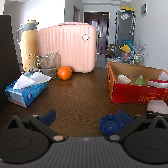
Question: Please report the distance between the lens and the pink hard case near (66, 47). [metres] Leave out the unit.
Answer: 0.416

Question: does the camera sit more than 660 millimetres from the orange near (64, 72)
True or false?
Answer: false

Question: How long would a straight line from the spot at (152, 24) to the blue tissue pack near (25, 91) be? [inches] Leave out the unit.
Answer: 80.5

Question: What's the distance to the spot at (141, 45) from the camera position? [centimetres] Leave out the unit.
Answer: 181.8

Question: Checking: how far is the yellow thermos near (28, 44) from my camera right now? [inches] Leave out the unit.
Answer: 17.4

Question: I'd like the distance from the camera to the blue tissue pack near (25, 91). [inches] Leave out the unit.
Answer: 9.7

